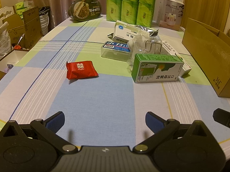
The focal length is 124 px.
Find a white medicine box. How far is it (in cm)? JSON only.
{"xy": [127, 32], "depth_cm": 35.0}
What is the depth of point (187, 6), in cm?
58.9
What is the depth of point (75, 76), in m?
0.252
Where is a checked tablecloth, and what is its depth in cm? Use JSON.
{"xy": [91, 103], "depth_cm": 21.5}
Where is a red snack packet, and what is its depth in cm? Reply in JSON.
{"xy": [81, 70], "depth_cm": 25.5}
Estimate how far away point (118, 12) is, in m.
0.568
